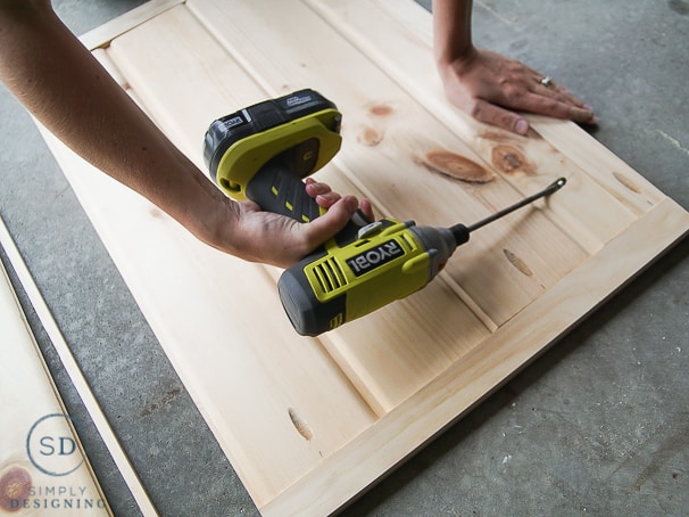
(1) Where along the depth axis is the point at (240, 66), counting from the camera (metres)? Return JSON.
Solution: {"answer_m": 0.876}
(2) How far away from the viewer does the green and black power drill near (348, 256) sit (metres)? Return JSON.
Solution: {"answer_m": 0.654}
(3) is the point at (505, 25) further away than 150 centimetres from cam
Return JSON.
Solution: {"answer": false}
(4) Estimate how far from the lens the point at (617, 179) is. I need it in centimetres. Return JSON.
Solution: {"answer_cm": 79.7}
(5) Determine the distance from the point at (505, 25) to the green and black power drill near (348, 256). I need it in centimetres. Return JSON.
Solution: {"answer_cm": 43.2}
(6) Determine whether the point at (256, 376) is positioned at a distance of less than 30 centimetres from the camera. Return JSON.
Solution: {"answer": false}
